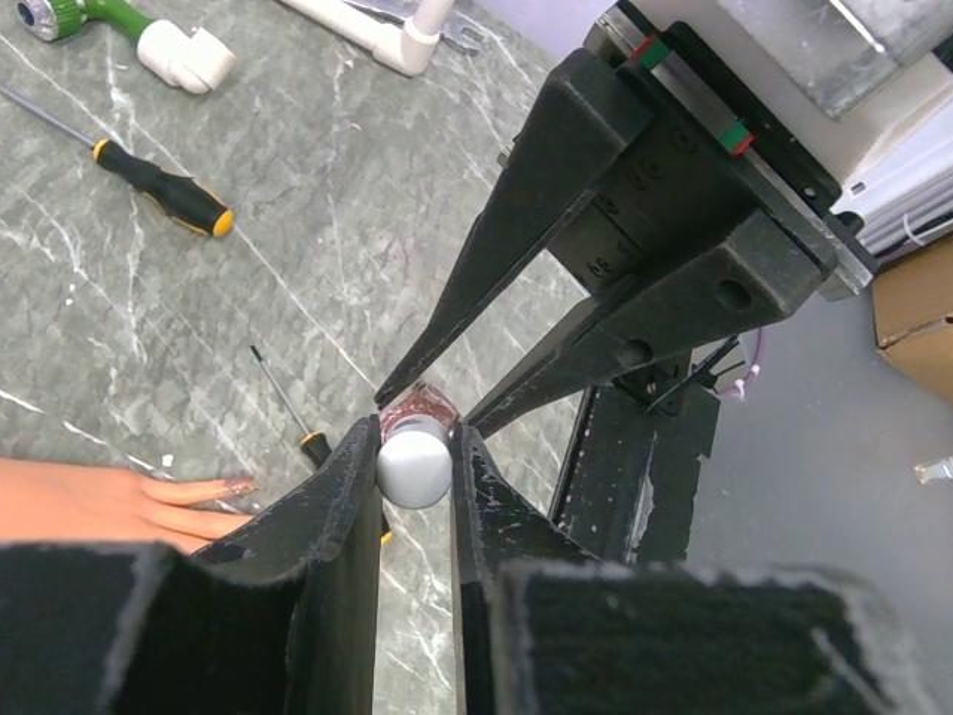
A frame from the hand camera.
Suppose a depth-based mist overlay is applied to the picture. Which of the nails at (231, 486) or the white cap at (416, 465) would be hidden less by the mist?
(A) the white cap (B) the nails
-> A
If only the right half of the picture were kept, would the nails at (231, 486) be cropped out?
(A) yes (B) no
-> A
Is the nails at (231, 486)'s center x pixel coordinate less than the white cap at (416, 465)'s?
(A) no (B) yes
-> B
